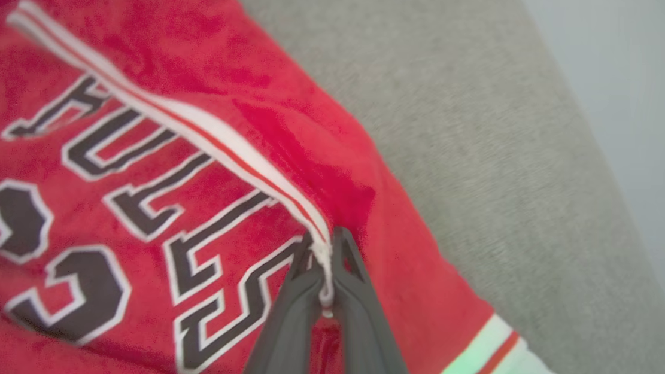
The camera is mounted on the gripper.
- which one closer to camera, the spot at pixel (605, 45) or the spot at pixel (603, 356)?
- In this photo, of the spot at pixel (605, 45) and the spot at pixel (603, 356), the one closer to the camera is the spot at pixel (603, 356).
- How far from the spot at pixel (428, 26) is the spot at pixel (605, 45) (cm)?
- The 3D distance between the spot at pixel (605, 45) and the spot at pixel (428, 26) comes to 19.0 centimetres.
- Length of the straight line joining the spot at pixel (426, 90) and the spot at pixel (427, 82) (cm)?
- The 3D distance between the spot at pixel (426, 90) and the spot at pixel (427, 82) comes to 0.6 centimetres.
- which one is more distant the spot at pixel (428, 26) or the spot at pixel (633, 71)
- From the camera's viewpoint, the farther of the spot at pixel (428, 26) and the spot at pixel (633, 71) is the spot at pixel (633, 71).
